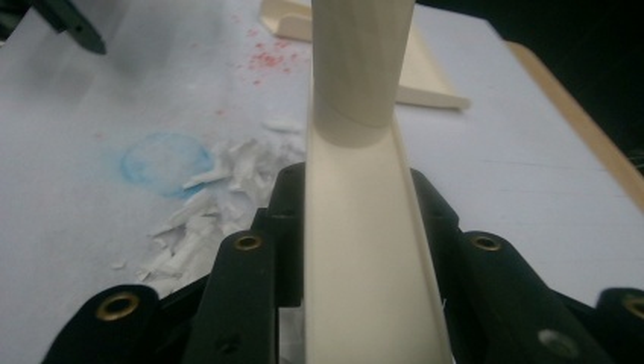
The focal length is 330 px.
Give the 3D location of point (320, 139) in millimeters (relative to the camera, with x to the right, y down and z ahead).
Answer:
(0, -12, 95)

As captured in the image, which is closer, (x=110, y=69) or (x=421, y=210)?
(x=421, y=210)

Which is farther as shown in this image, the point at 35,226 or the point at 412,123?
the point at 412,123

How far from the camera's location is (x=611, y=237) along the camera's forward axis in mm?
260

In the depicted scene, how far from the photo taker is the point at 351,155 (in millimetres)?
92

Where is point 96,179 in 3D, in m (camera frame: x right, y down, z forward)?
(-0.115, -0.001, 0.167)

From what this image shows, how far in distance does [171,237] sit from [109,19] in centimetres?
18.8

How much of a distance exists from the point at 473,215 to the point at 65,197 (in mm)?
241

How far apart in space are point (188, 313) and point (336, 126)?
0.195 ft

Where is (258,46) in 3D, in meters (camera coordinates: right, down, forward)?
(-0.052, -0.114, 0.276)

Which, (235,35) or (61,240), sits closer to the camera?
(61,240)

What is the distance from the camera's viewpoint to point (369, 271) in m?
0.073

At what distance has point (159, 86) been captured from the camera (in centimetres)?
21.8

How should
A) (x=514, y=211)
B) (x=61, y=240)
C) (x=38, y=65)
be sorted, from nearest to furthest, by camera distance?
(x=61, y=240) → (x=38, y=65) → (x=514, y=211)

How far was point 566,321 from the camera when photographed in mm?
52

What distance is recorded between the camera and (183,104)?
21.5 cm

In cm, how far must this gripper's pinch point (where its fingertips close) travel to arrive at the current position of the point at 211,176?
9.9

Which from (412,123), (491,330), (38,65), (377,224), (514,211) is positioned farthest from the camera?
(412,123)

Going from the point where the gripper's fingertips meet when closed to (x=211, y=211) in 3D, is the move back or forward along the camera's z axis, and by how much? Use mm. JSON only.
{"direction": "forward", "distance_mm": 60}

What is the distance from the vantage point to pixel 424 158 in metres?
0.252

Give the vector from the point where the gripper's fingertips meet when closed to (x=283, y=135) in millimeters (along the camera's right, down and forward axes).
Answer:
(-35, -38, 111)

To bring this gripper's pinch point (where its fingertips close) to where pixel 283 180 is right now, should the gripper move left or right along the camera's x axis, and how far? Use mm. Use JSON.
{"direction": "left", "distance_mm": 20}

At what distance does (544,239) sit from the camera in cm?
23.7

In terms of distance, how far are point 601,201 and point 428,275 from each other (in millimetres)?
308

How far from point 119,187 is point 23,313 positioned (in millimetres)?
65

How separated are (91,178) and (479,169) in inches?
10.30

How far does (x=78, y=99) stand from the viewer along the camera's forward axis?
0.636 ft
